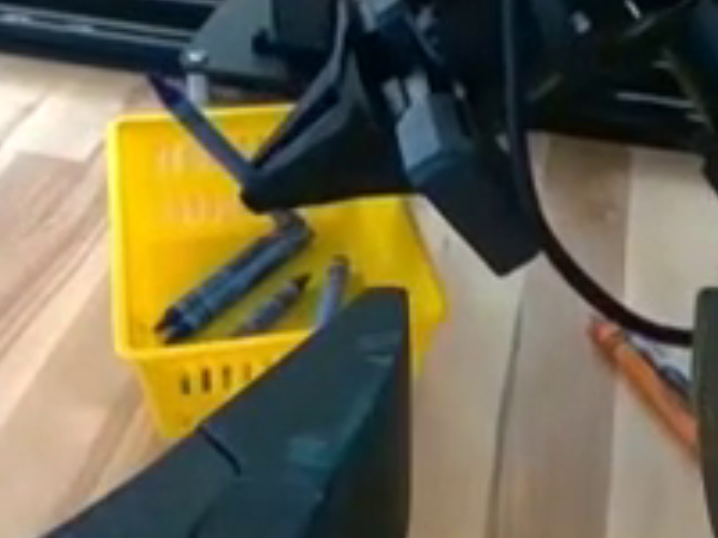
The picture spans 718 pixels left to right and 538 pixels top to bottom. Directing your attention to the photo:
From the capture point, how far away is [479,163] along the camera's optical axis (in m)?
0.341

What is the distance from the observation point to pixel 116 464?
43.1 cm

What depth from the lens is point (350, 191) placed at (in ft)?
1.410

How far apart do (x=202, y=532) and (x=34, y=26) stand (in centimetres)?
64.1

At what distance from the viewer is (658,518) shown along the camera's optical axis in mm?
413

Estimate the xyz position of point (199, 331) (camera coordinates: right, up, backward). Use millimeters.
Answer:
(-63, -24, -479)

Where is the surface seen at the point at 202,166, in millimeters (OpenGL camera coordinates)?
(-68, 46, -520)

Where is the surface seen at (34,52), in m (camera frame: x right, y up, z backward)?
(-0.182, 0.124, -0.664)

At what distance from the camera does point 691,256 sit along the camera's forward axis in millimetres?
533

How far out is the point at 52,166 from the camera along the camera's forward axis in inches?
22.87

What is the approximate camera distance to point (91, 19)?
67.6 centimetres

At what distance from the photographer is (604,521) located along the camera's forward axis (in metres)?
0.412

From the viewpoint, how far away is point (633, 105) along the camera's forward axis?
1.996 ft
